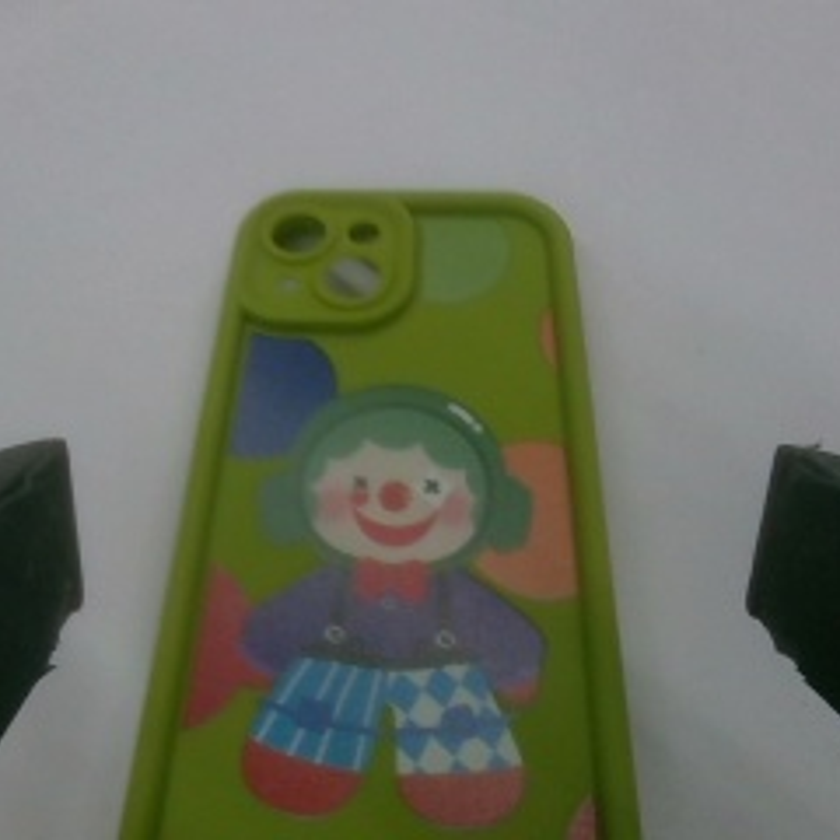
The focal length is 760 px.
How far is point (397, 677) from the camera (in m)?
0.122
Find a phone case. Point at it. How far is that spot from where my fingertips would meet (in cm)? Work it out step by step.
Where the fingertips would meet: at (401, 464), depth ≈ 11.2 cm
Phone case: at (386, 698), depth ≈ 12.1 cm
Ahead = object depth − fingertip depth = 12.1 − 11.2 = 0.9 cm
Right of the fingertips ≈ -0.2 cm
Down from the fingertips ≈ 3.8 cm
Straight-line distance = √(ahead² + right² + down²) = √(0.9² + (-0.2)² + 3.8²) = 3.9 cm
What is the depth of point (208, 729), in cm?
12.0
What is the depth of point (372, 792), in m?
0.114
